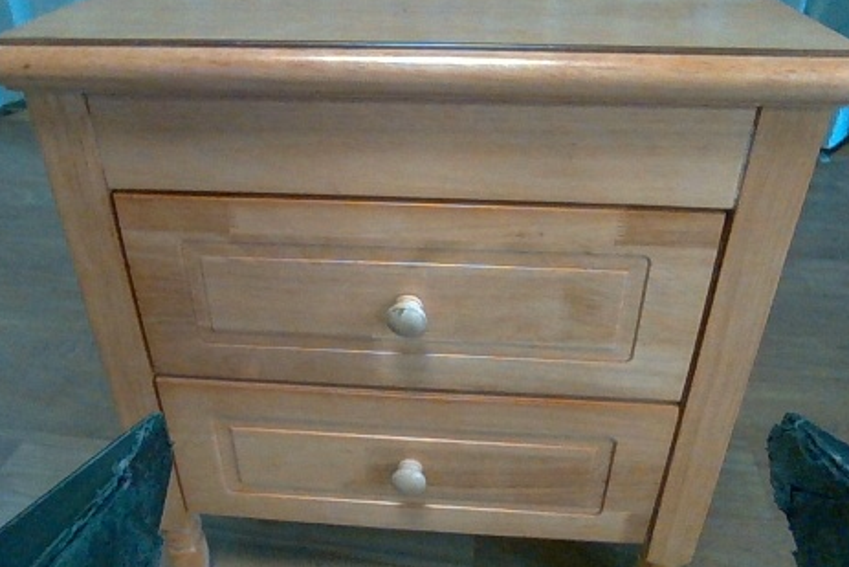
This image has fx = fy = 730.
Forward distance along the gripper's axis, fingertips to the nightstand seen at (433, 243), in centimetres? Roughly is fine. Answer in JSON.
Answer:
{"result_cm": 32}
